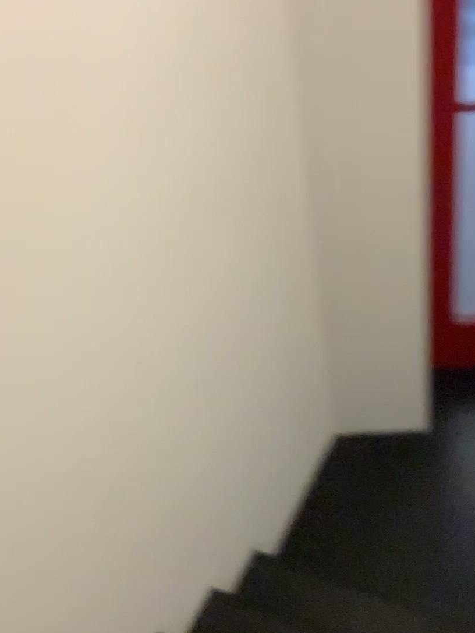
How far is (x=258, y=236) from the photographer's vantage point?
2.70 m

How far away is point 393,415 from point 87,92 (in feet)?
6.68

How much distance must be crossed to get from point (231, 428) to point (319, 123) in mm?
922

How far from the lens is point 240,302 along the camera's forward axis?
2.66 metres

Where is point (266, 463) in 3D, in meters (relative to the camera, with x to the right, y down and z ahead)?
(0.10, 0.48, 3.05)

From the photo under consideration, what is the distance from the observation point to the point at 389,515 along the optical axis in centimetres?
326

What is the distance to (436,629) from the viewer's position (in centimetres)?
269

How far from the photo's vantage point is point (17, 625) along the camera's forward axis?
188 centimetres

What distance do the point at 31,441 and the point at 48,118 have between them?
61 cm

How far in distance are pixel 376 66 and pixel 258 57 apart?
1.17 feet

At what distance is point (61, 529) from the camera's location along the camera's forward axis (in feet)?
6.49

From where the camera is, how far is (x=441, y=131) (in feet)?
10.6

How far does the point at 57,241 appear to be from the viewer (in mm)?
1808

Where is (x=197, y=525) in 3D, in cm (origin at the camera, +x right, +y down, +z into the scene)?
(-11, 59, 263)

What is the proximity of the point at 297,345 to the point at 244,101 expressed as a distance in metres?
0.93

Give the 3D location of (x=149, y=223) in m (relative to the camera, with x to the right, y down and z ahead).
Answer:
(-0.20, -0.20, 2.11)

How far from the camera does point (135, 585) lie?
233 cm
